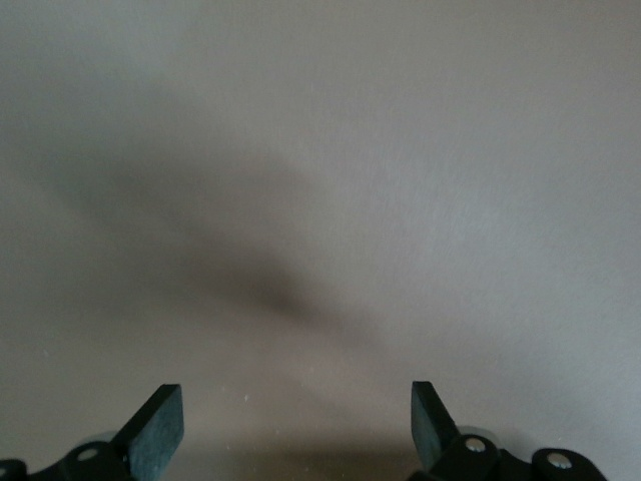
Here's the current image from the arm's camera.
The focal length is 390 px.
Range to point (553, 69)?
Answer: Seen from the camera, point (553, 69) lies at a depth of 8 in.
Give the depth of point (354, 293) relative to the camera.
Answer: The distance from the camera to point (354, 293) is 9 in.
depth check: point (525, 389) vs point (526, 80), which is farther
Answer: Of point (525, 389) and point (526, 80), the more distant from the viewpoint is point (525, 389).
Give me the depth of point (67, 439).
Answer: Point (67, 439) lies at roughly 9 in from the camera.
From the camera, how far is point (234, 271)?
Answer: The camera depth at point (234, 271) is 9 in.
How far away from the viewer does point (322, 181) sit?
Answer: The estimated depth of point (322, 181) from the camera is 9 in.
